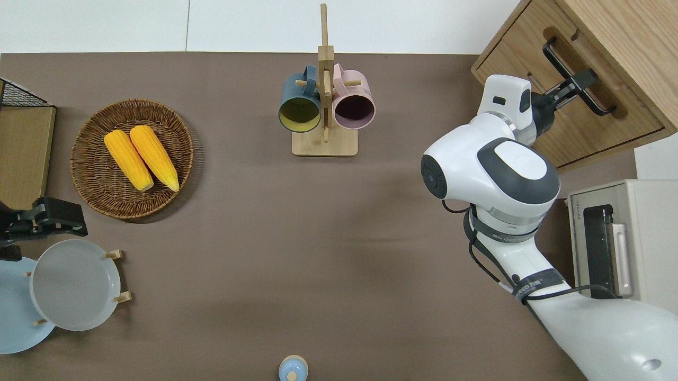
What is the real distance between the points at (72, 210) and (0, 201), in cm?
7.4
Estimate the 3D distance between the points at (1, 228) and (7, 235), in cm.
3.7
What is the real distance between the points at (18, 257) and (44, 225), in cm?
10.2
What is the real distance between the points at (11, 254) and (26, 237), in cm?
9.6
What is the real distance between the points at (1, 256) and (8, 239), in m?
0.084
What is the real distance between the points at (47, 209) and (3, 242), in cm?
7.4
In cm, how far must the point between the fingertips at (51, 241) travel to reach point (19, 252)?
4.2
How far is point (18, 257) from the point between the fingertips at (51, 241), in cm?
4.3
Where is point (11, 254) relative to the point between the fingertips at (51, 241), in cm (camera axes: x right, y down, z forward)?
-3.8, 1.5, -1.9
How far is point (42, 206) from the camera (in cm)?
42.8
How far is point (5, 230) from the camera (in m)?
0.403
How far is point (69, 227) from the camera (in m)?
0.477
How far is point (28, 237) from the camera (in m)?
0.444
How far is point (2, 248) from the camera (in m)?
0.487
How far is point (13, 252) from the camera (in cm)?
50.2
